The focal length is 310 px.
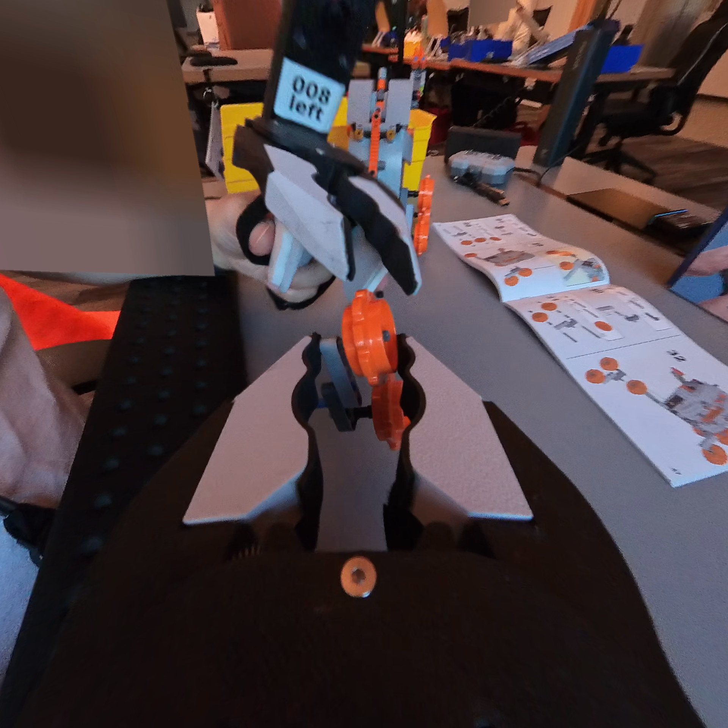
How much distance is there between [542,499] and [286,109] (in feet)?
0.81

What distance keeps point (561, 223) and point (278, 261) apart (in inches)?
17.25

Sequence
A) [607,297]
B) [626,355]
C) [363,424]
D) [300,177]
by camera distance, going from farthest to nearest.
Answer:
[607,297] > [626,355] > [363,424] > [300,177]

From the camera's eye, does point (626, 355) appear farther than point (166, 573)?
Yes

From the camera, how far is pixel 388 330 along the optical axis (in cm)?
12.1

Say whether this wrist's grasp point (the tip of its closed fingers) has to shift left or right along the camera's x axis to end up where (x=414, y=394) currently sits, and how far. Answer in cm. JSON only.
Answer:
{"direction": "right", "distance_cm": 1.8}

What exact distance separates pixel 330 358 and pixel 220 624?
0.09 m

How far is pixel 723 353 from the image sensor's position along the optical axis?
0.830ft

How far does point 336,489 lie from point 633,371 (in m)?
0.24

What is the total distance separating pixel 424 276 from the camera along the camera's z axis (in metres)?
0.34

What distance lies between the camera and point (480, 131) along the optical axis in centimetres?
54.2

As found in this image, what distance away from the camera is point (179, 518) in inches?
2.47

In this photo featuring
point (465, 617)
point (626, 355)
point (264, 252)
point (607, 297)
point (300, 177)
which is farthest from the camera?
point (607, 297)

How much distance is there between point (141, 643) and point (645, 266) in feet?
1.59

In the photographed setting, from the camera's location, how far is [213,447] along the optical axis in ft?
0.26

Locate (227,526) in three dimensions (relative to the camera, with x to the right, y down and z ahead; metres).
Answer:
(-0.028, 0.033, 0.062)

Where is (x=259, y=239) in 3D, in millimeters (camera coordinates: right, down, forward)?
(-59, -70, 173)

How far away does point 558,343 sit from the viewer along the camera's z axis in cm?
25.5

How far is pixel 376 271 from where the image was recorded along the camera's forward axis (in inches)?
6.61

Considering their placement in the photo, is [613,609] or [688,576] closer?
[613,609]

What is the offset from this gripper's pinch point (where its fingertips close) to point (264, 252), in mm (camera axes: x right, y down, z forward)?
(-57, -52, 25)

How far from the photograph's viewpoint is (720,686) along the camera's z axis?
126 mm

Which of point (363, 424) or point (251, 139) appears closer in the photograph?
point (251, 139)

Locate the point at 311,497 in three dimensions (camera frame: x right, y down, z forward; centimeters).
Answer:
(-1.3, 3.3, 7.5)

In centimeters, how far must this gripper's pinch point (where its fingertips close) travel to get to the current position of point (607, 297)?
28.0

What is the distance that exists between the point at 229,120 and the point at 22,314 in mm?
938

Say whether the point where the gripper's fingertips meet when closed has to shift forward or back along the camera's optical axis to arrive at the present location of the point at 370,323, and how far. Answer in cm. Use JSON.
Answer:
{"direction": "back", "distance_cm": 4.0}
